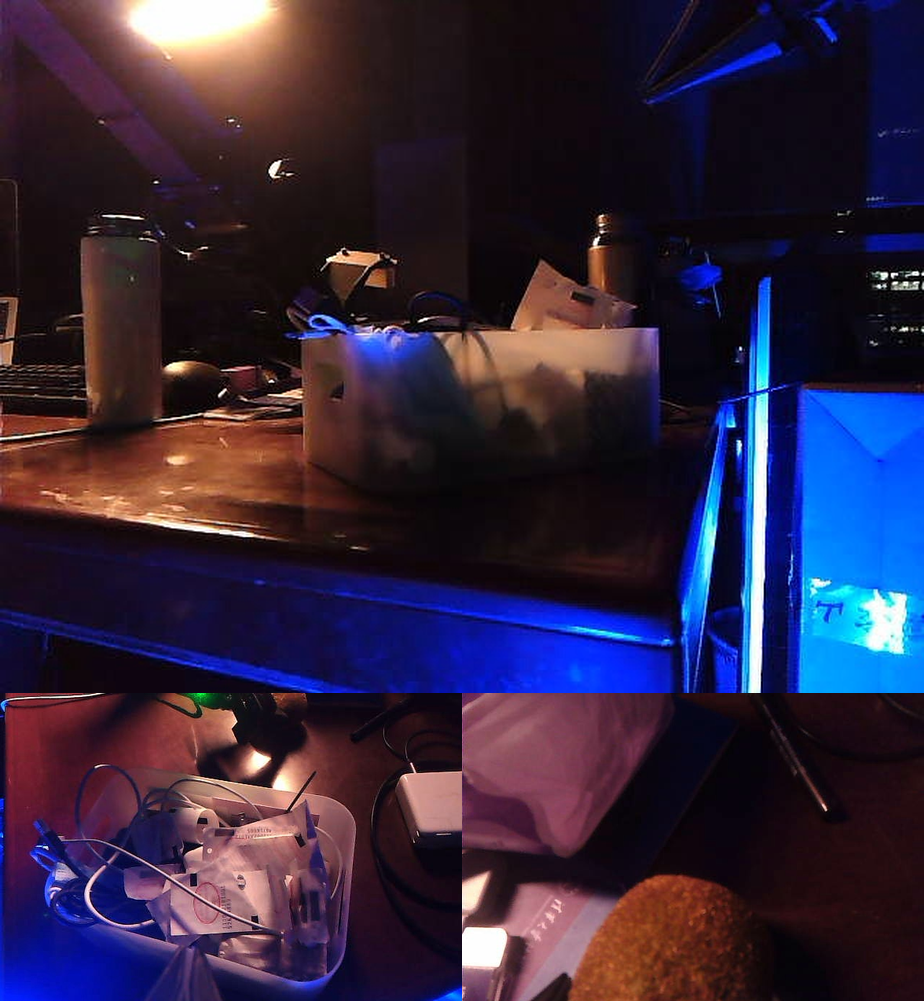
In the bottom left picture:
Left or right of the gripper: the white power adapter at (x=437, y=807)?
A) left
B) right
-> B) right
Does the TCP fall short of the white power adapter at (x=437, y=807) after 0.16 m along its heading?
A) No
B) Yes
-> B) Yes
